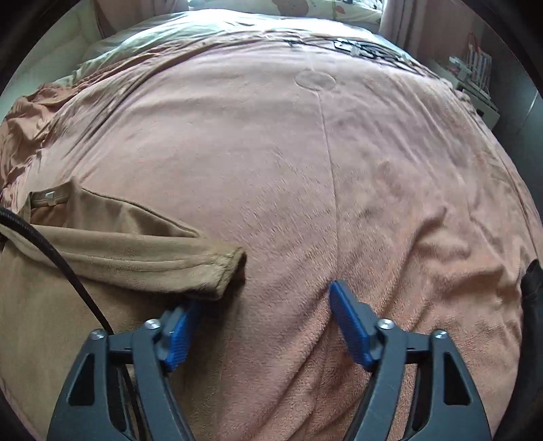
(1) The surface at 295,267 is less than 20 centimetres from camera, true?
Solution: Yes
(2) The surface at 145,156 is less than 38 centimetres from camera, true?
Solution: Yes
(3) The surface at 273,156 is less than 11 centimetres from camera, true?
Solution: No
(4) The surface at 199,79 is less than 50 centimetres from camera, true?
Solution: Yes
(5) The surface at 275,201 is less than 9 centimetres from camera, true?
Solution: No
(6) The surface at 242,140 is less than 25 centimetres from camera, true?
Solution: Yes
